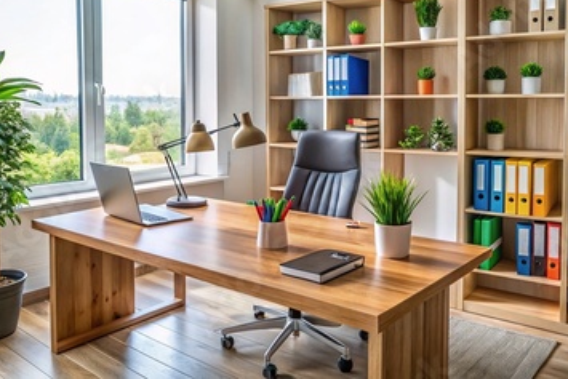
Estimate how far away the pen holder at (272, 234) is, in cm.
212.9
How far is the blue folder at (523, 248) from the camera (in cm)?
322.7
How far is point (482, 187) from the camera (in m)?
3.318
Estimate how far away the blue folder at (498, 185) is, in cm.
325.8
